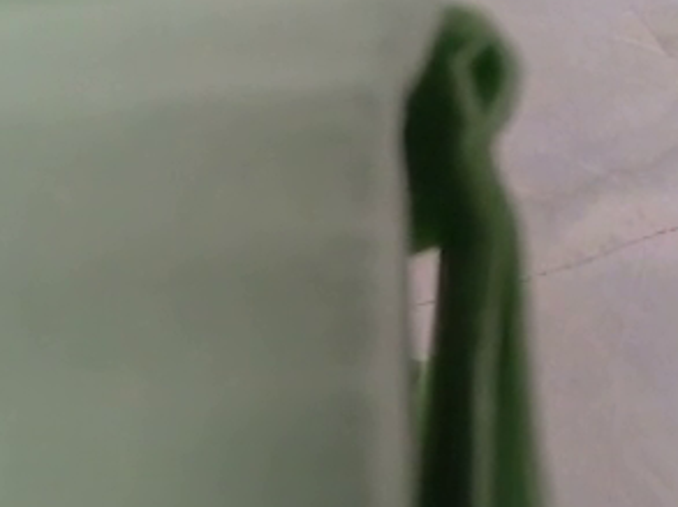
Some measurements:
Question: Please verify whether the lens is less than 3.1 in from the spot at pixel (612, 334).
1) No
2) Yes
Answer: 1)

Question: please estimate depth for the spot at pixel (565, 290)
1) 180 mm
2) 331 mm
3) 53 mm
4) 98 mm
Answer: 1)

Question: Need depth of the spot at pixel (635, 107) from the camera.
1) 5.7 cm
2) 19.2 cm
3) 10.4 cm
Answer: 2)

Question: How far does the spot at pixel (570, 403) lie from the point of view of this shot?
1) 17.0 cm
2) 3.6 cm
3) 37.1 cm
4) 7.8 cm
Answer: 1)

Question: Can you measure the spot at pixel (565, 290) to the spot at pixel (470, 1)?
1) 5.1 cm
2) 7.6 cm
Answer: 2)

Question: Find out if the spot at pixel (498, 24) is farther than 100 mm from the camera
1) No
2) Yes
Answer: 2)

